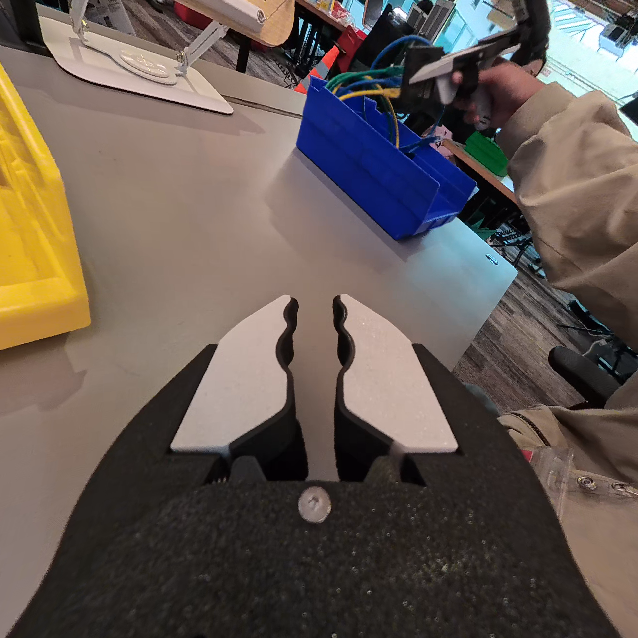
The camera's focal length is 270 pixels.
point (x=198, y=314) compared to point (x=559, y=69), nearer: point (x=198, y=314)
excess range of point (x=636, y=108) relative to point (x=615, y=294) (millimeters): 1425
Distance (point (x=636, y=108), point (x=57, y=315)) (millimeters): 3098
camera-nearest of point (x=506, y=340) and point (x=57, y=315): point (x=57, y=315)
